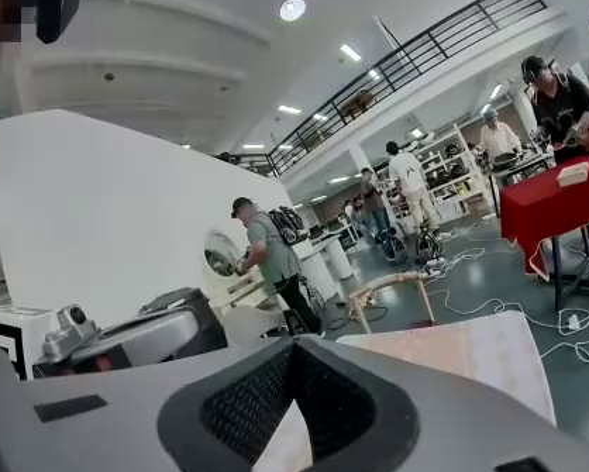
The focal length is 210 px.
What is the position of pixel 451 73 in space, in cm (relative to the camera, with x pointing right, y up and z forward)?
(288.5, 299.1, 283.0)

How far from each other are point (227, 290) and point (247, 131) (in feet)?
20.30

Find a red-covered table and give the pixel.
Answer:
(574, 203)

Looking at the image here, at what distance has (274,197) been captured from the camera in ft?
12.17

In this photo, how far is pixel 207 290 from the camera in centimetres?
235.9

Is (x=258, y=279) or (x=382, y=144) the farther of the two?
(x=382, y=144)

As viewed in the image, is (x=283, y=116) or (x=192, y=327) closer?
(x=192, y=327)

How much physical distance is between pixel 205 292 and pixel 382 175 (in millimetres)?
4350

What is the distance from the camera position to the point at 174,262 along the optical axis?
2.21 m

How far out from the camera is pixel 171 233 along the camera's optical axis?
230.0 centimetres

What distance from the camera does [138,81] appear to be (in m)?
4.02

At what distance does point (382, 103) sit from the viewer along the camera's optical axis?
3774mm

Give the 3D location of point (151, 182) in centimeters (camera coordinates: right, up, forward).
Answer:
(-176.3, 66.0, 231.7)

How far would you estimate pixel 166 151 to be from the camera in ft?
8.49

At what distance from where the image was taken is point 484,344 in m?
0.39

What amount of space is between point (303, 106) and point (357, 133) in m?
3.24

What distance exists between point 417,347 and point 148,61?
6.66 meters

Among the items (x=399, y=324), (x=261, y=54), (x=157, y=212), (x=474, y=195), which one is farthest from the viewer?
(x=261, y=54)
